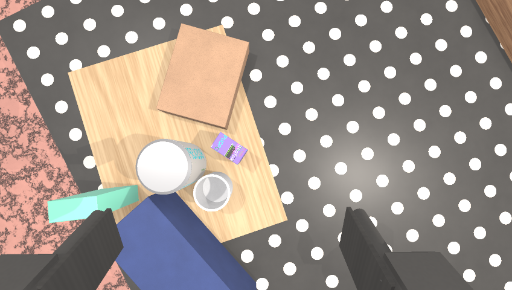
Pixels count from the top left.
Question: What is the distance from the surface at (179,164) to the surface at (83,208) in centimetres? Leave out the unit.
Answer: 13.7

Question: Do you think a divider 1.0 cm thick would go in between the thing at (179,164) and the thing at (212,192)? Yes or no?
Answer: no

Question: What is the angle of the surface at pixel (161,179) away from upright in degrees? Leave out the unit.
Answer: 90

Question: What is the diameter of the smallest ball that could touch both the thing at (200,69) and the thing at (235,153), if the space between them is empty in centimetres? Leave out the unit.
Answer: 1.0

